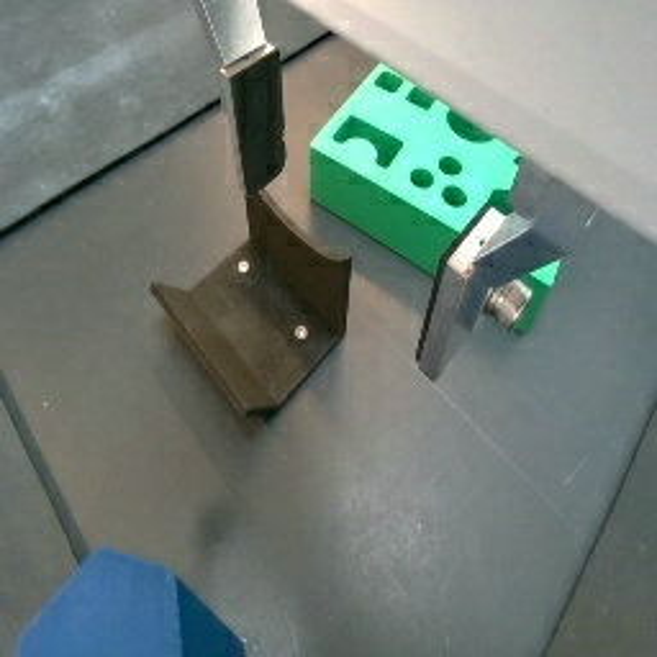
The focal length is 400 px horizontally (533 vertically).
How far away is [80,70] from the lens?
1.365 feet

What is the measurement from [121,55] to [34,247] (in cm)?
18.4

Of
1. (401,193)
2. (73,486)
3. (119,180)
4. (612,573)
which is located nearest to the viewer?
(612,573)

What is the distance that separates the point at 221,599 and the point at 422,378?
19.1 cm

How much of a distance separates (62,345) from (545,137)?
372 mm

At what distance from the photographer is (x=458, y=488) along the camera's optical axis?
0.287 m

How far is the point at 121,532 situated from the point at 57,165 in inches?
11.73

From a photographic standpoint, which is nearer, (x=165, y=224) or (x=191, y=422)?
(x=191, y=422)

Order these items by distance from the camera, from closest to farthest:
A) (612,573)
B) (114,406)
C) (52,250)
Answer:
(612,573)
(114,406)
(52,250)

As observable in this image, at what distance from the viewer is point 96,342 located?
33.7 centimetres

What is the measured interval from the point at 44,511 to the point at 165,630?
0.659ft

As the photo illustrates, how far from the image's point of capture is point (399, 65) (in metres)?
0.083

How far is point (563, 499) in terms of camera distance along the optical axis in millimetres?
284

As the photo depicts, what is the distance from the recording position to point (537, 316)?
0.356 m

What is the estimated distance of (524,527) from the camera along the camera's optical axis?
275 millimetres

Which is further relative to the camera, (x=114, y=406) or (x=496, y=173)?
(x=496, y=173)

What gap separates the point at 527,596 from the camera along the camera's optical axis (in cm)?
25.7

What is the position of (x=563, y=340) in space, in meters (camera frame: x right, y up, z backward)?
(0.210, -0.008, -0.345)

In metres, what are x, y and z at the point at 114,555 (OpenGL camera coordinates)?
(-0.065, -0.053, -0.124)

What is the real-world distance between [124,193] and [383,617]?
0.385 m

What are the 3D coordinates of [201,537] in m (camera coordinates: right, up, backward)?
(-0.081, -0.106, -0.269)

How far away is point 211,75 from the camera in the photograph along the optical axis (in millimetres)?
483
